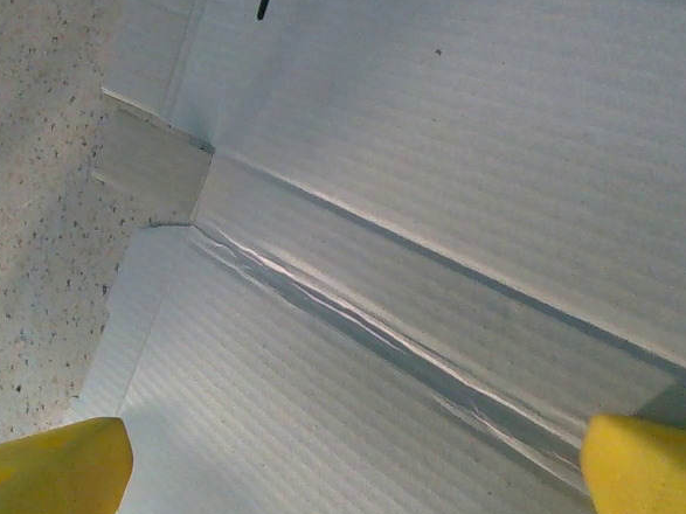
Prompt: Out of the spot at pixel 505,199 and the spot at pixel 30,265, which one is the farther away? Tell me briefly.
Response: I think the spot at pixel 30,265.

Prompt: Is it more than 30 cm from the camera to the spot at pixel 452,157? Return a boolean.
Response: false

Prompt: What's the distance from my viewpoint to the spot at pixel 586,55, in cm? No need to be exact. Tell me briefly.
Response: It's roughly 10 cm from the lens.

